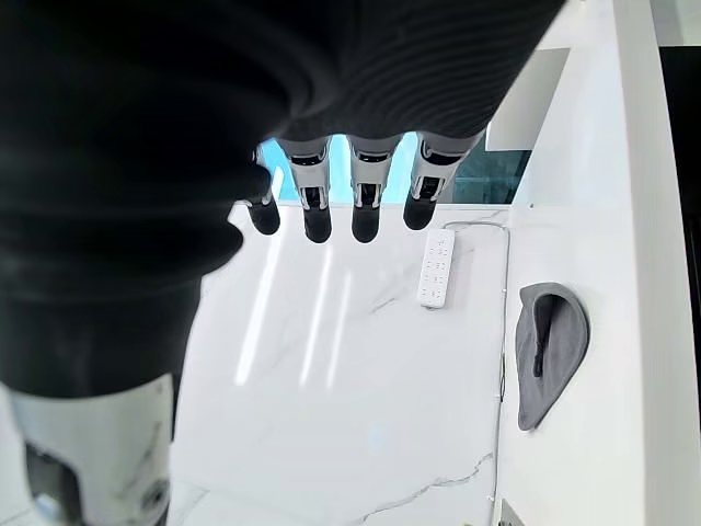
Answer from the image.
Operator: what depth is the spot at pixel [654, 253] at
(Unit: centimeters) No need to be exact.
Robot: About 31 cm
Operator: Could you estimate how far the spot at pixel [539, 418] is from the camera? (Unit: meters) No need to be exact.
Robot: About 0.50 m
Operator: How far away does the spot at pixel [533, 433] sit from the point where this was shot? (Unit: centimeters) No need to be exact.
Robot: About 53 cm
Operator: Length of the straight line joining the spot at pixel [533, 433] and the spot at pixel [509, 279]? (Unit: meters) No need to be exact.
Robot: About 0.42 m
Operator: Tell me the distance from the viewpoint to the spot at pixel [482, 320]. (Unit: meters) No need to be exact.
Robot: About 0.85 m
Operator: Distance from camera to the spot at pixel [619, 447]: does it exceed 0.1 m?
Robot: Yes
